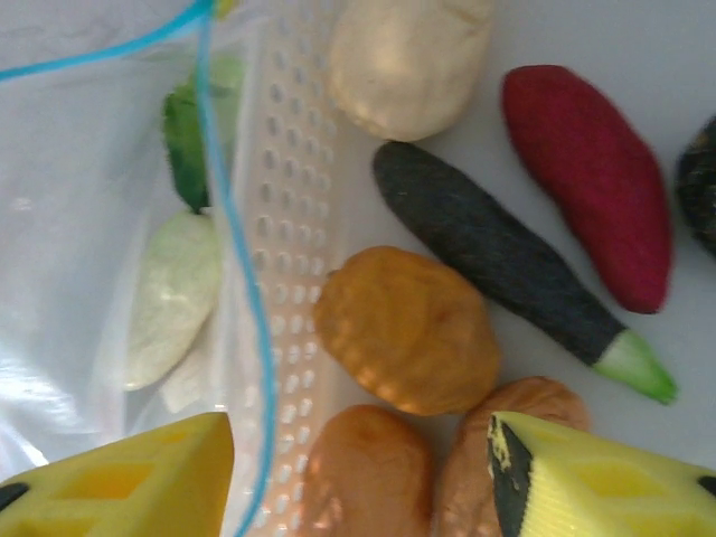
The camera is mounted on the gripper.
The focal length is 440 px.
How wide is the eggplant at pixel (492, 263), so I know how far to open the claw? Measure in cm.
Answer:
3.2 centimetres
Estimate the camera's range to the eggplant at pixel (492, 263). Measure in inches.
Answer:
7.2 inches
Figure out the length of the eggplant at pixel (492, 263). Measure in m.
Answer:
0.166 metres
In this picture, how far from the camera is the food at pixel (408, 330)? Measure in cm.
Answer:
17.4 centimetres
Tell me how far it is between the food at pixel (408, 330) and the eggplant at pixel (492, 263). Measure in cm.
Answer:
4.6 centimetres
